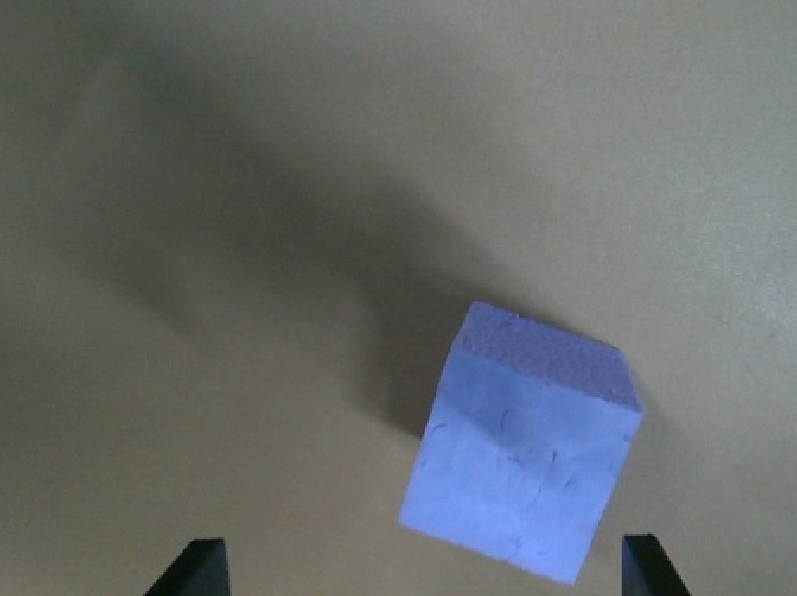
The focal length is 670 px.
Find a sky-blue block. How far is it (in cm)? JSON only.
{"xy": [538, 412], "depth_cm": 19.1}
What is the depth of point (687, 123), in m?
0.227
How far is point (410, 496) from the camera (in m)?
0.199
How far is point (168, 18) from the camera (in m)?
0.237
